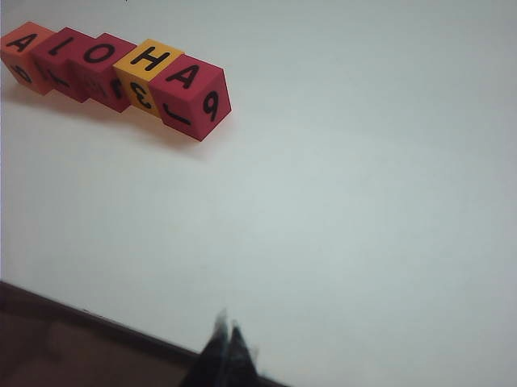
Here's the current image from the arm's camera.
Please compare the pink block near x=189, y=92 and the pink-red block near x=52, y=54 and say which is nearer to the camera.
The pink block.

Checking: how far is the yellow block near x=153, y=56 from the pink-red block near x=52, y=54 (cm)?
~10.8 centimeters.

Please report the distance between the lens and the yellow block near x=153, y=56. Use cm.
~35.8 centimeters.

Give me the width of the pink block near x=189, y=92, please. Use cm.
~7.8 centimeters.

